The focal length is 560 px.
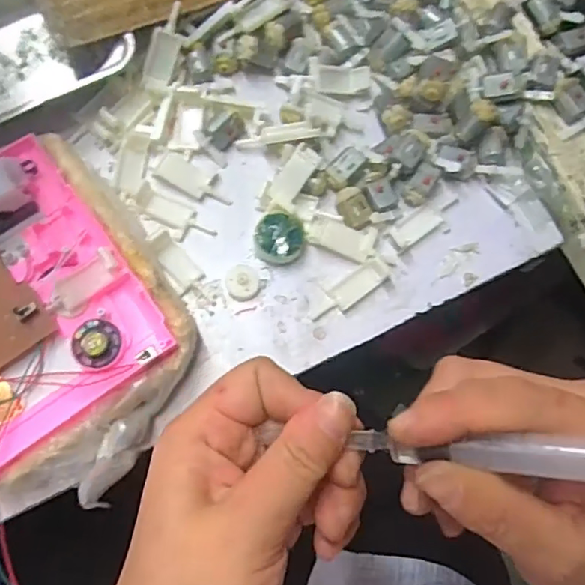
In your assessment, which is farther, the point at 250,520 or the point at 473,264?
the point at 473,264

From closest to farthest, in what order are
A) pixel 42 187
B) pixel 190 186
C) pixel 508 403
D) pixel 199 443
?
pixel 508 403 → pixel 199 443 → pixel 42 187 → pixel 190 186

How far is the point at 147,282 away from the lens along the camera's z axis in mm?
323

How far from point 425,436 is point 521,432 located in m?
0.030

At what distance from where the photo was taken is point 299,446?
198 millimetres

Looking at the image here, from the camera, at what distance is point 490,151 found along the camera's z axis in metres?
0.378

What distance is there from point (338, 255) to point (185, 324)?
4.49 inches

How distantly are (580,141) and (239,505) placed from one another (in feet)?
1.125

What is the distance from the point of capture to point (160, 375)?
12.71 inches

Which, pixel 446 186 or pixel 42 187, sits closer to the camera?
pixel 42 187

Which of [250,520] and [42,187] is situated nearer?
[250,520]

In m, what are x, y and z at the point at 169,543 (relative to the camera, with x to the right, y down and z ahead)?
(-0.042, 0.085, 0.189)

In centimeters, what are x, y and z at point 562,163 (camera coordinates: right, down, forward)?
(18.6, -8.9, 38.5)

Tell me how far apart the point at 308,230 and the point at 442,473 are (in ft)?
0.729

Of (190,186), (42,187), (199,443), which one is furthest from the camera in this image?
(190,186)

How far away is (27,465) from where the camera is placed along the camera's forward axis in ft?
1.010

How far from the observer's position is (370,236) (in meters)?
0.371

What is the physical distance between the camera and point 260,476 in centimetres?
19.6

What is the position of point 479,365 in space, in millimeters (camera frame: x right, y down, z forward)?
(73, 28, 220)

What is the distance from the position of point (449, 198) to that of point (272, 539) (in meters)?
0.276

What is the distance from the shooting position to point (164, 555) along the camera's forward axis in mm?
188

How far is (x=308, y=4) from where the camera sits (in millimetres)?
404

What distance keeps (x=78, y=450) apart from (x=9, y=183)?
158mm
